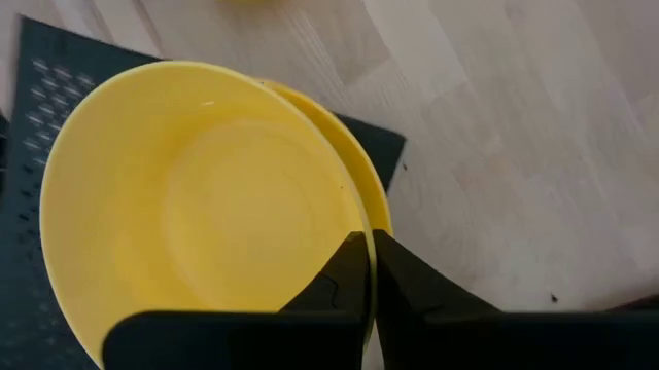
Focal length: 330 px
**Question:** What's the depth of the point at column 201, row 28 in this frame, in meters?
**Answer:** 0.332 meters.

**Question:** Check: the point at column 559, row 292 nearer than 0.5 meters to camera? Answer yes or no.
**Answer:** Yes.

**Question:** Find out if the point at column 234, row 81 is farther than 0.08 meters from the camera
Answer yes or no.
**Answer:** Yes.

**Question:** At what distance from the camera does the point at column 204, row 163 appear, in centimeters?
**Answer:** 14.9 centimeters.

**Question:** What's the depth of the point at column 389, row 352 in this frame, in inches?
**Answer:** 3.1 inches.

